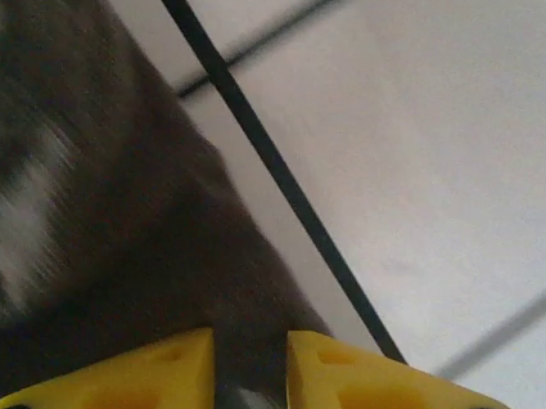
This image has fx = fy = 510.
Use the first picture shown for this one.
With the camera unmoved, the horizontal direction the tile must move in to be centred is left.
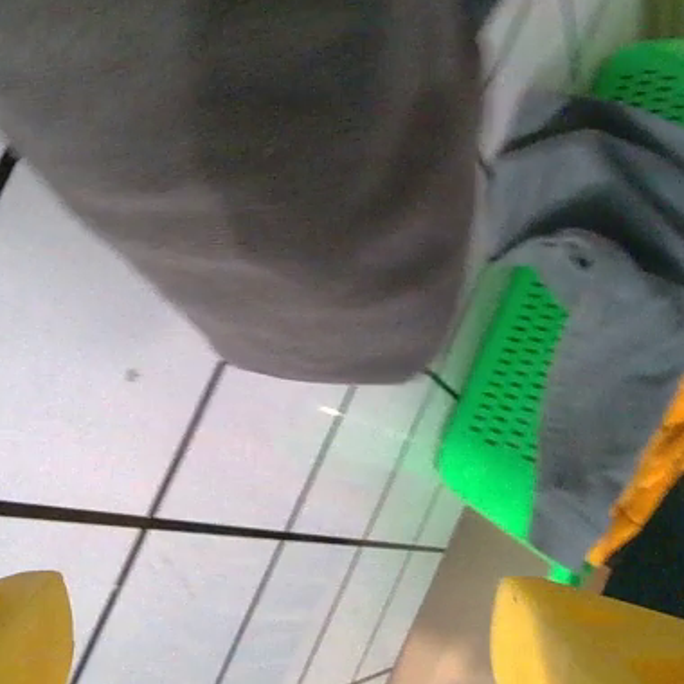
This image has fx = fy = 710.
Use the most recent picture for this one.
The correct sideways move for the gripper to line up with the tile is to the left.
